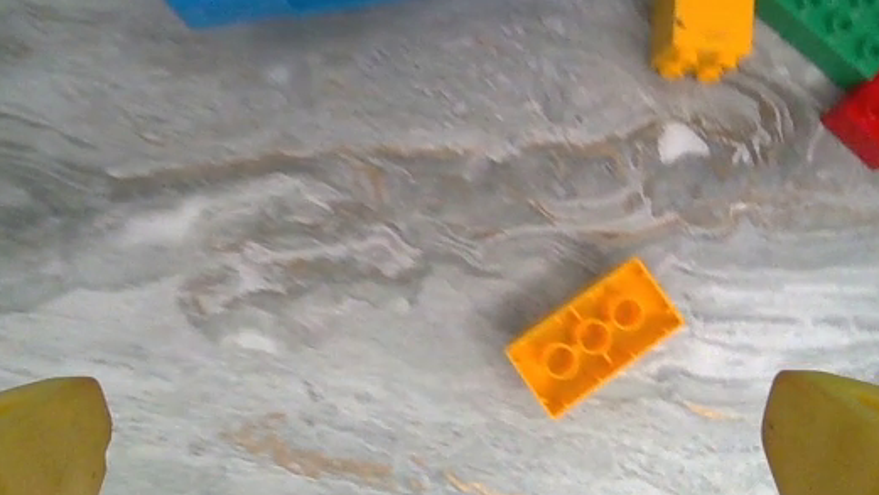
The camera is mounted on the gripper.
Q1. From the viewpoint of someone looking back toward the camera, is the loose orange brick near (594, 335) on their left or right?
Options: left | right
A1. left

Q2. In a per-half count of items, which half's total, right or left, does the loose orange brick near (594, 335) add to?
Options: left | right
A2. right

